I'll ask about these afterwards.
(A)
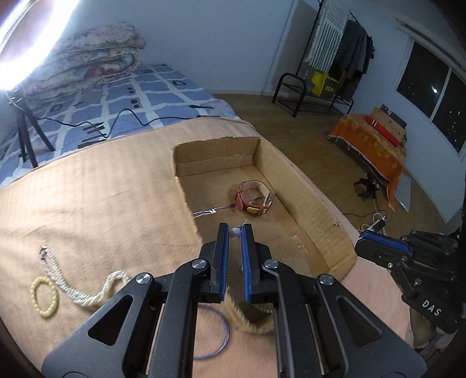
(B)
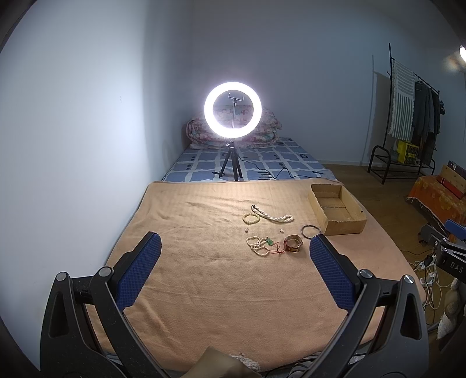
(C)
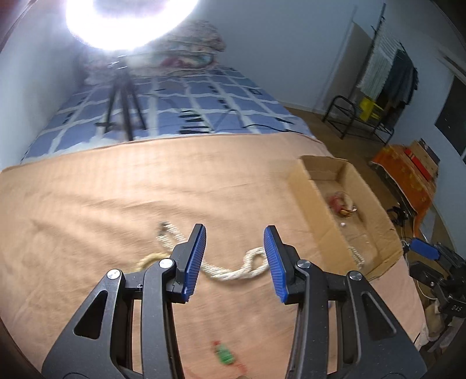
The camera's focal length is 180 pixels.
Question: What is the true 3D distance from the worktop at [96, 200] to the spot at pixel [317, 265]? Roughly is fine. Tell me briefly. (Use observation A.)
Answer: Straight line: 34 centimeters.

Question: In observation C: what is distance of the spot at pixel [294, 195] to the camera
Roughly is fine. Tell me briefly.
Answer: Close to 34 centimeters.

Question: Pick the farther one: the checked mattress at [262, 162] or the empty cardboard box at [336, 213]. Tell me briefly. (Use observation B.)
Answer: The checked mattress.

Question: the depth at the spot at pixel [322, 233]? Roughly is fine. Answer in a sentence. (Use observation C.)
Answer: It's 25 centimeters away.

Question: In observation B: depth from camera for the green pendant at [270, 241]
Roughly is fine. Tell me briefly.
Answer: 52 centimeters or so.

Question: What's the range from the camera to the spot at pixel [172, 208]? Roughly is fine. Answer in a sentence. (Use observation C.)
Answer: It's 26 centimeters away.

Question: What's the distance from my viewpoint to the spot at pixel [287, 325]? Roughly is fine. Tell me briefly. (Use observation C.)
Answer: Looks like 17 centimeters.

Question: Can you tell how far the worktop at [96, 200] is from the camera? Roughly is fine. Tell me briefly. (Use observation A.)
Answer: Close to 22 centimeters.

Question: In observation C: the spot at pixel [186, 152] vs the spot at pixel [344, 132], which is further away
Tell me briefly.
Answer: Probably the spot at pixel [344, 132].

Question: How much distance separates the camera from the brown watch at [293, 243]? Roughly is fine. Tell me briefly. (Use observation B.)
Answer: Around 50 centimeters.

